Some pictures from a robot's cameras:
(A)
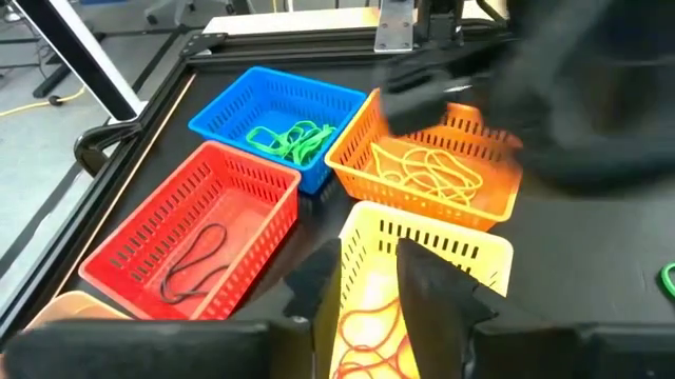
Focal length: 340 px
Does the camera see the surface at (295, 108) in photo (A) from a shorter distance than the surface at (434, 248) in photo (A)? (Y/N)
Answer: N
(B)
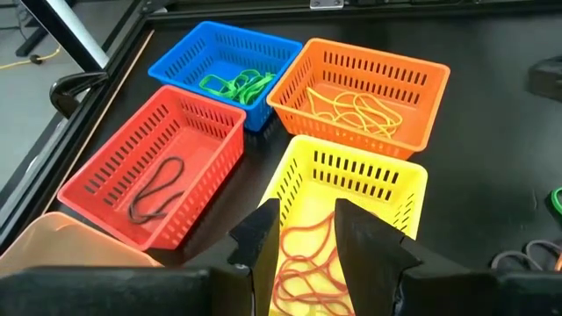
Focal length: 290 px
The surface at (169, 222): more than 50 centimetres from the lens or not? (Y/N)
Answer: N
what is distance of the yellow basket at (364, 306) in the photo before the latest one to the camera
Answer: 26.6 centimetres
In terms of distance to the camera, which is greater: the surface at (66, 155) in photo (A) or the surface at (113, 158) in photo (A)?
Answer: the surface at (66, 155) in photo (A)
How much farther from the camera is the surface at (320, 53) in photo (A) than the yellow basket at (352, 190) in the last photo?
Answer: 20.7 centimetres
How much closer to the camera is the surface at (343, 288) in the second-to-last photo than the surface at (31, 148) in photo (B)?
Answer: 126.5 centimetres
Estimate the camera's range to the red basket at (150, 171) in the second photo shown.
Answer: 31.8 centimetres
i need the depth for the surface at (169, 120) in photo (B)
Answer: 32.9 centimetres
